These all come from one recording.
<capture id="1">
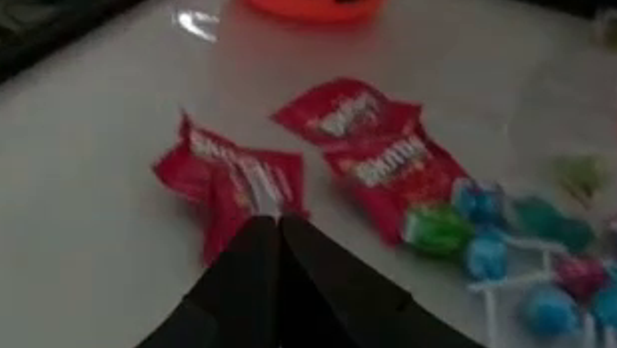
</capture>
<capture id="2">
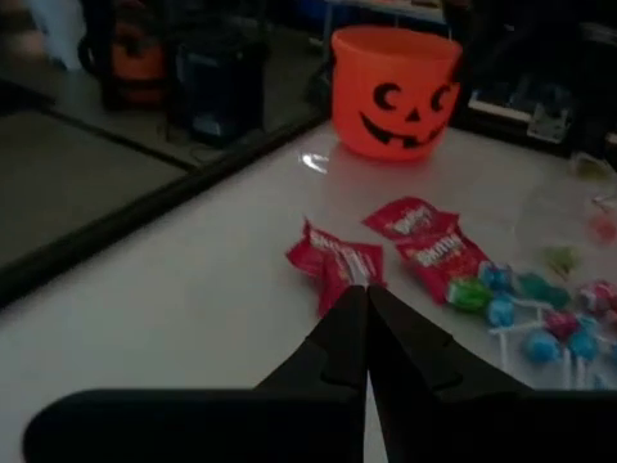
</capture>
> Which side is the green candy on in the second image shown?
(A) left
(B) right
(B)
